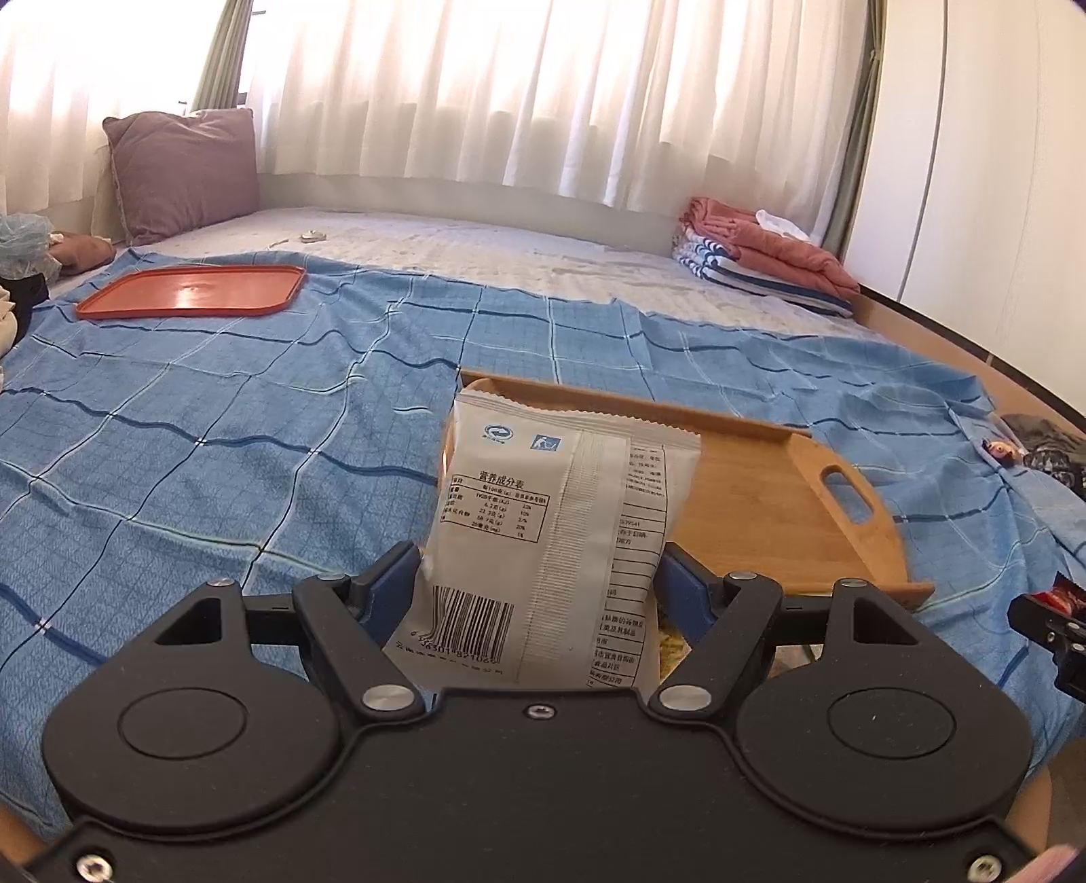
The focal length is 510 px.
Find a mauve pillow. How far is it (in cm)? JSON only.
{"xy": [182, 173], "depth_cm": 100.7}
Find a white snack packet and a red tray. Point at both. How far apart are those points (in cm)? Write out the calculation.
White snack packet: at (556, 513), depth ~ 14.3 cm
Red tray: at (171, 289), depth ~ 61.5 cm
Gap across the image ~ 62.8 cm
Depth gap = 61.5 - 14.3 = 47.2 cm
Straight-line distance = sqrt(gap across the image**2 + depth gap**2) = sqrt(62.8**2 + 47.2**2) = 78.6 cm
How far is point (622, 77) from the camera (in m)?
1.388
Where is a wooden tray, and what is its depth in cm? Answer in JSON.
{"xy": [763, 510], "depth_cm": 38.1}
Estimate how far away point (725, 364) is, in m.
0.698
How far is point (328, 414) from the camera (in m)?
0.391
